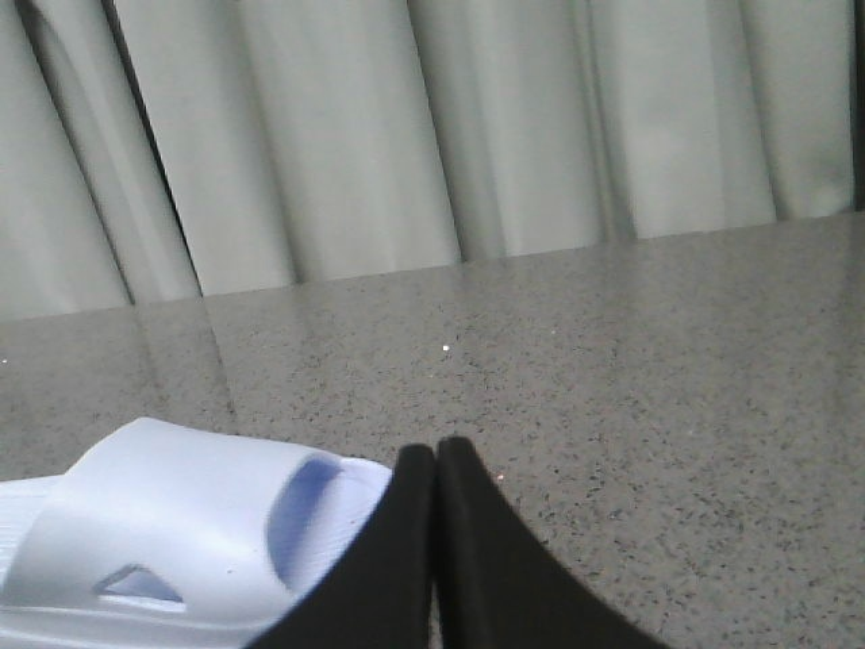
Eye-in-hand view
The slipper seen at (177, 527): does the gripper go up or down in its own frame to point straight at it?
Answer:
Down.
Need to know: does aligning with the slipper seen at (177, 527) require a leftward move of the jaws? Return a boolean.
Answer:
True
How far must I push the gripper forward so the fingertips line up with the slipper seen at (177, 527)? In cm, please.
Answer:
Roughly 9.0 cm.
